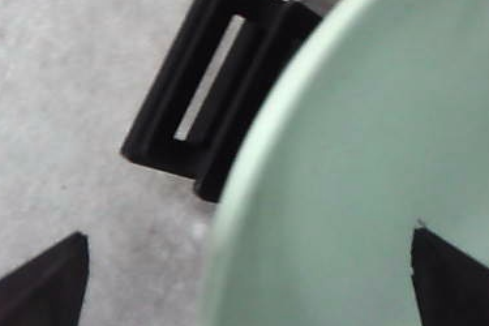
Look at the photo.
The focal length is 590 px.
How far laterally do the gripper fingers have to travel to be aligned with the pale green plate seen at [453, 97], in metres? Round it.
Answer: 0.06 m right
Tell me the distance from the viewpoint to the pale green plate. Use metres. Round it.
Answer: 0.16 m
Does pointing the jaws straight at the pale green plate require an upward or a downward shift in the gripper camera image?
Answer: up
